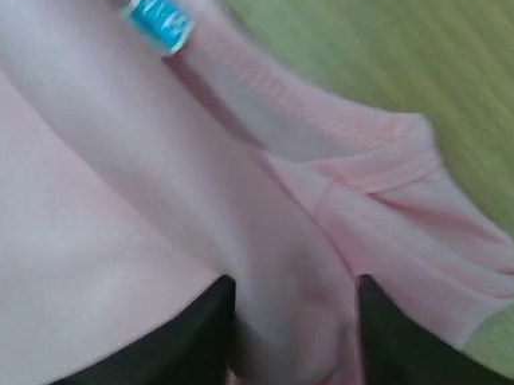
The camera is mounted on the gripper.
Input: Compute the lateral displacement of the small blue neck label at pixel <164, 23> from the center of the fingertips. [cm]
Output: Left by 4.0 cm.
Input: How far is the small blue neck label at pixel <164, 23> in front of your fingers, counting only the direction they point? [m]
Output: Around 0.069 m.
